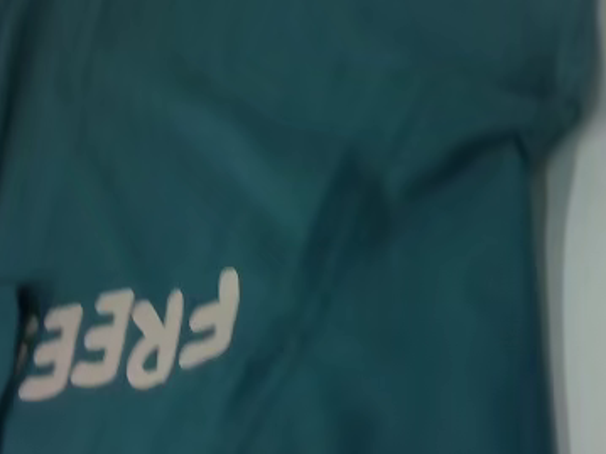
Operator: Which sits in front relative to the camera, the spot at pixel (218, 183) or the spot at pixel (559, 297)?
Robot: The spot at pixel (559, 297)
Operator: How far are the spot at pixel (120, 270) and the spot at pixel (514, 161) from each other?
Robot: 23.9 cm
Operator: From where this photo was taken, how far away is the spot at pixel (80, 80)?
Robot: 69.3 cm
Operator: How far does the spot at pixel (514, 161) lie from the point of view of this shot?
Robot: 41.5 cm
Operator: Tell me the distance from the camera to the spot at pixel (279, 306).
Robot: 46.4 cm
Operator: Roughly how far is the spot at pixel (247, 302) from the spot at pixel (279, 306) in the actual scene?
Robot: 2.2 cm
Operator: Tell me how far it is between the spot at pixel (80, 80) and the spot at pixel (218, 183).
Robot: 20.3 cm
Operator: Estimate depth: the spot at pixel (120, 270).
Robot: 55.8 cm
